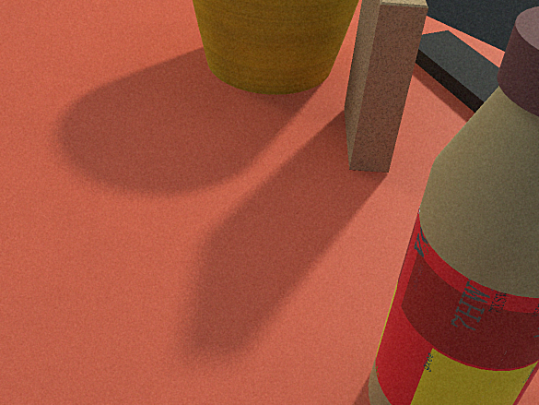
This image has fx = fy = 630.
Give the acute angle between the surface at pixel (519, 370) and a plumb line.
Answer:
0°.
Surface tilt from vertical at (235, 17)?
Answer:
10°.
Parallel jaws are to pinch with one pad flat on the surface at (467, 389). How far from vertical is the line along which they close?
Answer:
90°.
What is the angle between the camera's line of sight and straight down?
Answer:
48°.
